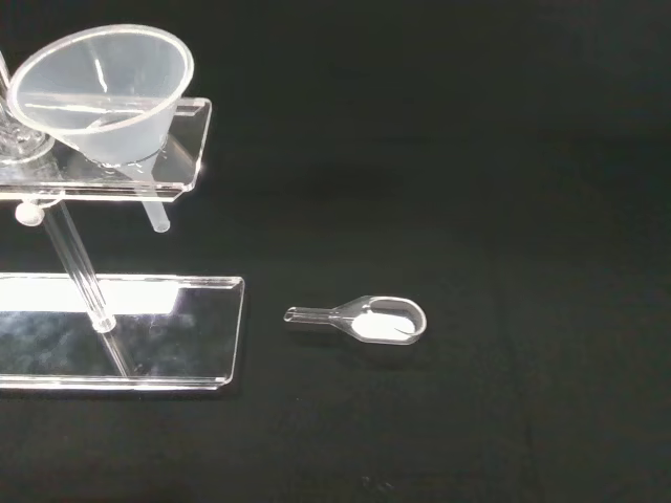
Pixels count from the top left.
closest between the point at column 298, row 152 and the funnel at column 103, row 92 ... funnel at column 103, row 92
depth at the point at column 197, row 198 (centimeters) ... 58
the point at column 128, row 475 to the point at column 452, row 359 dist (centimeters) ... 23
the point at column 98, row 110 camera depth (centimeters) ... 34
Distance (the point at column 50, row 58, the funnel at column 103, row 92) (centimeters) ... 3
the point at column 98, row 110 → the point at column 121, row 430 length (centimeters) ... 22
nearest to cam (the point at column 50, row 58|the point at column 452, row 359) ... point at column 50, row 58
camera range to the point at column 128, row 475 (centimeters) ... 41
